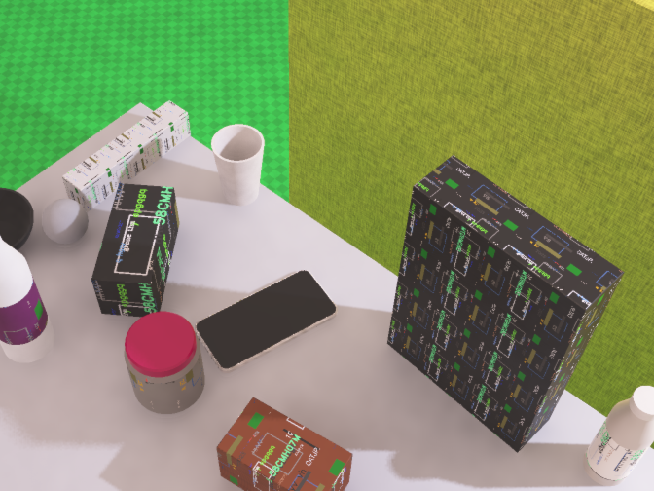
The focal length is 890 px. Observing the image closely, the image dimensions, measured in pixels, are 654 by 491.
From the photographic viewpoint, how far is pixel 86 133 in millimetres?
2115

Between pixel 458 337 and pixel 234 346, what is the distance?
0.868ft

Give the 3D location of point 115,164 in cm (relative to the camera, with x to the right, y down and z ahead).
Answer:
(-27.3, -10.5, 113.4)

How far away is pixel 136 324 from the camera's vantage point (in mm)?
929

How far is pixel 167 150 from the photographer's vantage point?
47.54 inches

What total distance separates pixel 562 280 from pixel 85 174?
635 millimetres

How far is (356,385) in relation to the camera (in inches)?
39.45

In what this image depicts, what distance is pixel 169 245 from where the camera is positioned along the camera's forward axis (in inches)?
42.54

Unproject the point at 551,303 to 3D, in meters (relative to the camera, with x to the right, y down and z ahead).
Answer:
(0.192, 0.050, 0.768)

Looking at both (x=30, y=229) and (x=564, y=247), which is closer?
(x=564, y=247)

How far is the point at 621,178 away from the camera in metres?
1.219

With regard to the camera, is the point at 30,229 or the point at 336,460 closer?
the point at 336,460

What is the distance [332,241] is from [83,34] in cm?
148.5

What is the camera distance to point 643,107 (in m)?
1.124

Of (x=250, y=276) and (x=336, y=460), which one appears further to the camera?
(x=250, y=276)

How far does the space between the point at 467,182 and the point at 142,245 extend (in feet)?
1.317

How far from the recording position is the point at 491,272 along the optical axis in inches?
31.68
